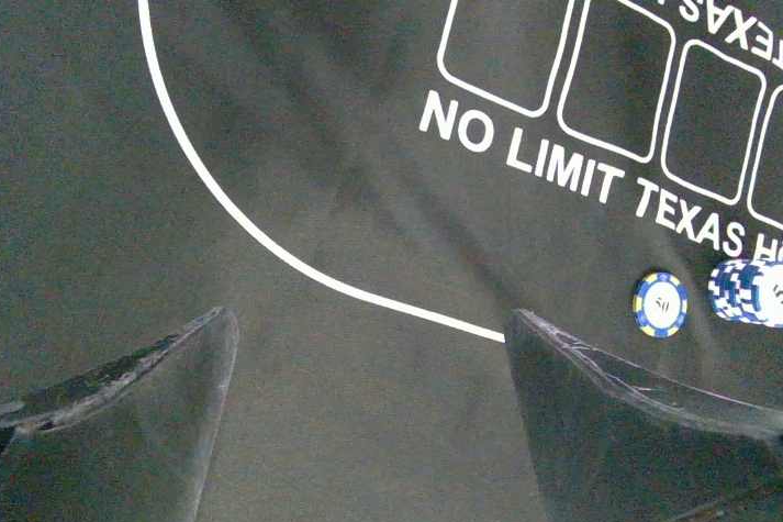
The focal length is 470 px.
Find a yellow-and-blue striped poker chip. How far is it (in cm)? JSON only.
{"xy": [659, 301], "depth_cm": 28.8}
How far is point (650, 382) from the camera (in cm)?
8.7
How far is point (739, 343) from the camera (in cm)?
31.0
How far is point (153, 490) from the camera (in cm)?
9.5
